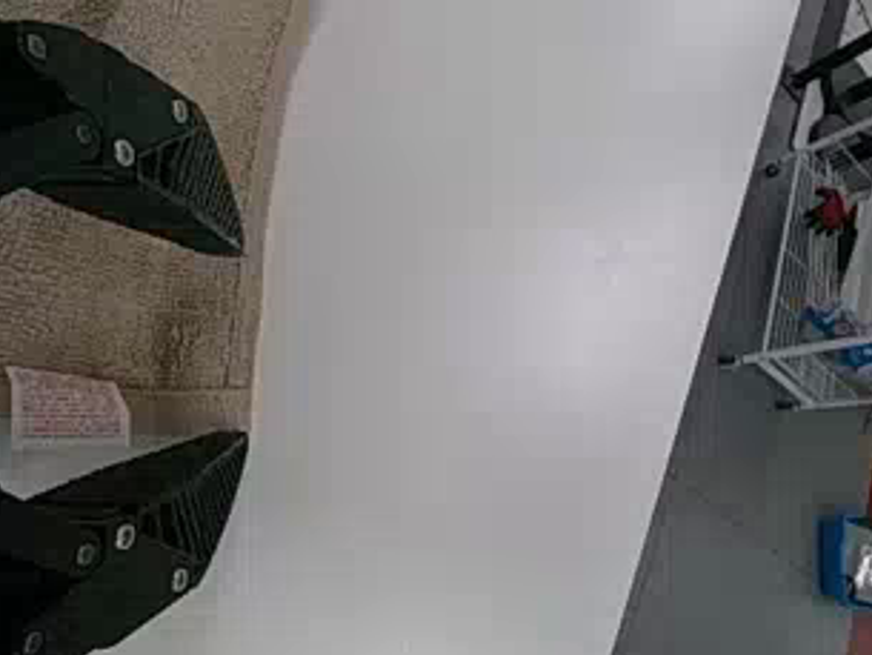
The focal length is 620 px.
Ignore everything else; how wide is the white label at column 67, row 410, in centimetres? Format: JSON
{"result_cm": 2}
